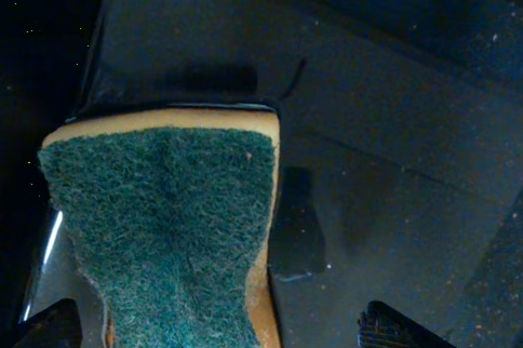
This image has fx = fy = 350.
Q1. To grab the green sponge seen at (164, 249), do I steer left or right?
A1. left

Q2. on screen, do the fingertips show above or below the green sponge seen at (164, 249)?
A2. below

